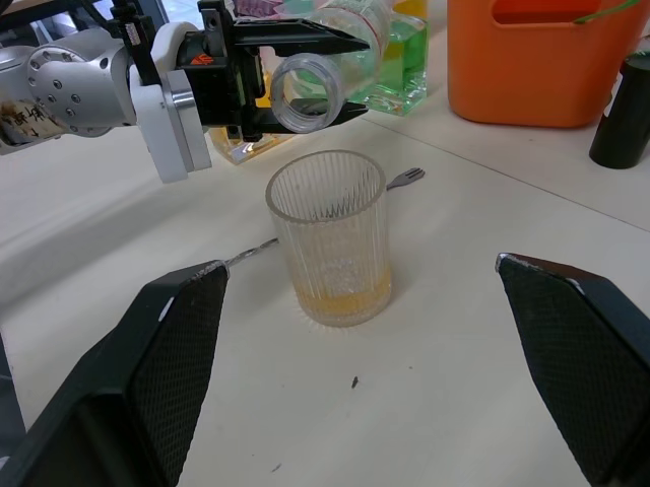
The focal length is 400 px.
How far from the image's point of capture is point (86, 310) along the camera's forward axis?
0.308 meters

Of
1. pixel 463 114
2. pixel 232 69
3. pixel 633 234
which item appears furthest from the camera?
pixel 463 114

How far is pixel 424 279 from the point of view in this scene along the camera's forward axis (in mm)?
285

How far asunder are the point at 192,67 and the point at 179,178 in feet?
0.196

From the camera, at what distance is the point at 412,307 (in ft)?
0.883

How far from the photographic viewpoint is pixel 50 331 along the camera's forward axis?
29.9cm

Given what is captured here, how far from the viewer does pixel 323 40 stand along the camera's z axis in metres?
0.221

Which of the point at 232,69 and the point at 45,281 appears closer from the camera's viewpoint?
the point at 232,69

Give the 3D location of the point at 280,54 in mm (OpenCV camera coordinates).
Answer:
(-24, -108, 228)

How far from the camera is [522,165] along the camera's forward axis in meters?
0.358

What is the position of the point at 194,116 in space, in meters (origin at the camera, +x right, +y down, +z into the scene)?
(-0.067, -0.065, 0.207)

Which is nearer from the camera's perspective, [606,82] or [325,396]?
[325,396]

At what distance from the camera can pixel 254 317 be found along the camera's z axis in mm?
282

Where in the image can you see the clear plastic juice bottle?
[355,71]

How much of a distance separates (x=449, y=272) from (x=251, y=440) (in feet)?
0.562

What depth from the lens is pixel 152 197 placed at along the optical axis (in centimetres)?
40.6

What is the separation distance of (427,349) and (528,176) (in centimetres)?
19.8

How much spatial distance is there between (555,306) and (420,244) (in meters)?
0.233
